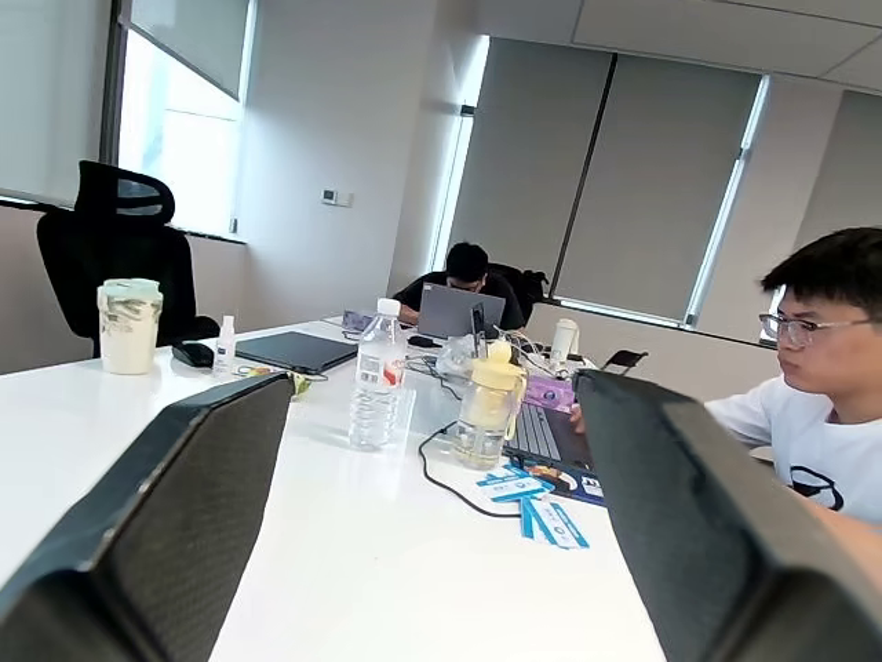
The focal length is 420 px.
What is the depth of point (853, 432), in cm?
65.3
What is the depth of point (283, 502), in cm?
46.0
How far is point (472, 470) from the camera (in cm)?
61.1
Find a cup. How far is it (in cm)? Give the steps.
Position in the image: (130, 302)
Edges: (130, 279), (130, 374)
Apparent size = 374 - 279 = 95 px
Actual size: about 15.3 cm
Distance from the camera = focal length * actual size / apparent size = 420 * 15.3 / 95 = 67.6 cm
